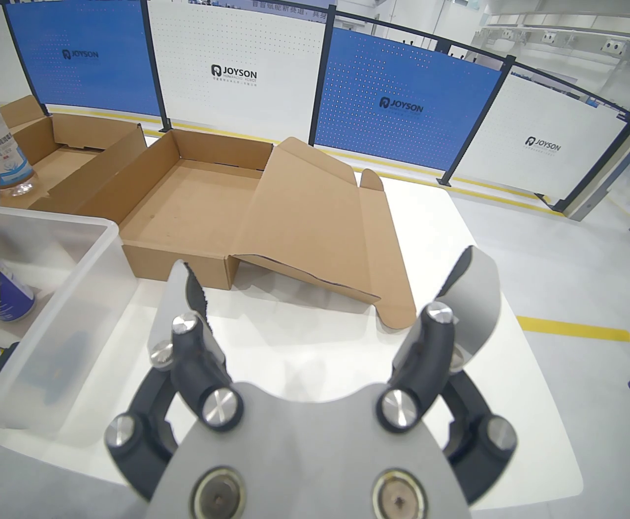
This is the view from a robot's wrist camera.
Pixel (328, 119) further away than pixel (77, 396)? yes
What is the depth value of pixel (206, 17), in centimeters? 172.2
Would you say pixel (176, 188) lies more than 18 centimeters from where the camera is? yes
